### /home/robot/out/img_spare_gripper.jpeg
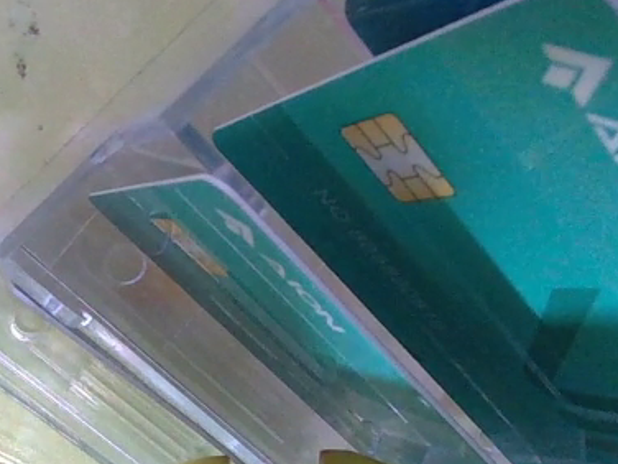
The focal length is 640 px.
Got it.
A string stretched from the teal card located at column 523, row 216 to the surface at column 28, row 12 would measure ten centimetres.
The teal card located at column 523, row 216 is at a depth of six centimetres.
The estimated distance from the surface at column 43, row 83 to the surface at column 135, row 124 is two centimetres.
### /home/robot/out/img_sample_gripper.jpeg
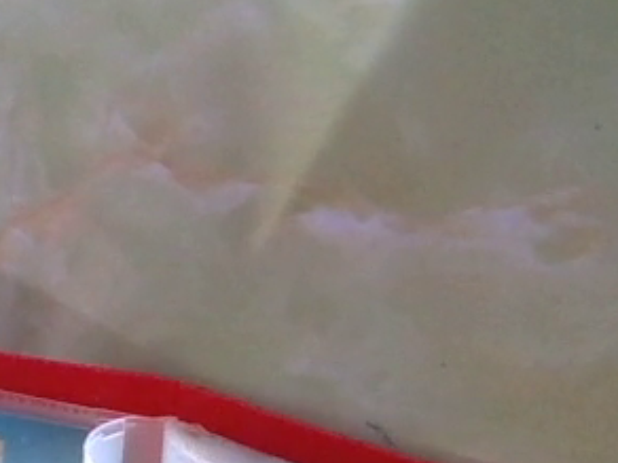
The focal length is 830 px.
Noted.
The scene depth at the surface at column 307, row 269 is thirteen centimetres.
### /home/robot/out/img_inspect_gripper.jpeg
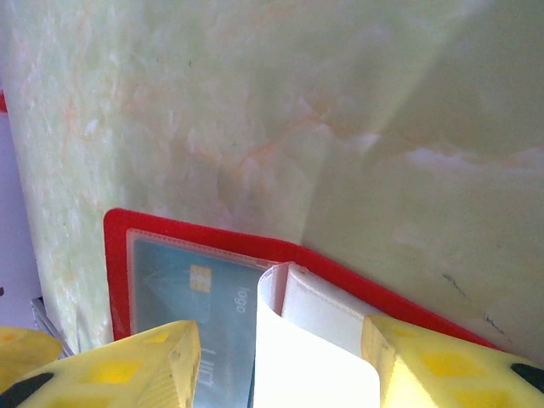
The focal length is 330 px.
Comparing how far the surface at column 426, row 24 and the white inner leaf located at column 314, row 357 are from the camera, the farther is the white inner leaf located at column 314, row 357.
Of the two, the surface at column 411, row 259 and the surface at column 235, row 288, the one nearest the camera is the surface at column 411, row 259.
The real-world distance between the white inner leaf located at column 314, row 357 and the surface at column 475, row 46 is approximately nine centimetres.
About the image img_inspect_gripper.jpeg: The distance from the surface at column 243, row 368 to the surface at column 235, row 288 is four centimetres.
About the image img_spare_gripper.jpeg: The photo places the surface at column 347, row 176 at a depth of seven centimetres.
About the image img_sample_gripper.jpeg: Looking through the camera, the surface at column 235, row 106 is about thirteen centimetres away.
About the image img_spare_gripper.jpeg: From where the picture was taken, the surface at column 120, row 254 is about thirteen centimetres away.
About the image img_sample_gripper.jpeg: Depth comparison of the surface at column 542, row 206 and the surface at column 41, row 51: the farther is the surface at column 41, row 51.
